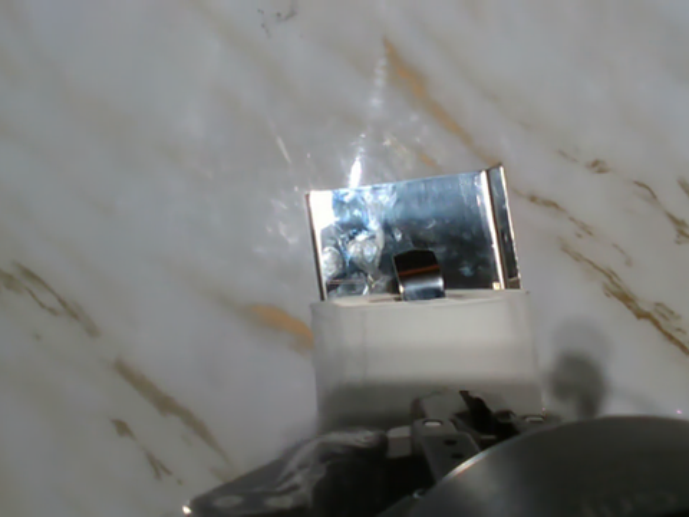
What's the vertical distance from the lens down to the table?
0.341 m.

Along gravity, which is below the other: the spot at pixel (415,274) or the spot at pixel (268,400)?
The spot at pixel (268,400).

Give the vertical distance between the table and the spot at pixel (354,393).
0.100 m.

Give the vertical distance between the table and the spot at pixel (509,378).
0.097 m.

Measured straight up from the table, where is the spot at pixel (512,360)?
0.096 m.

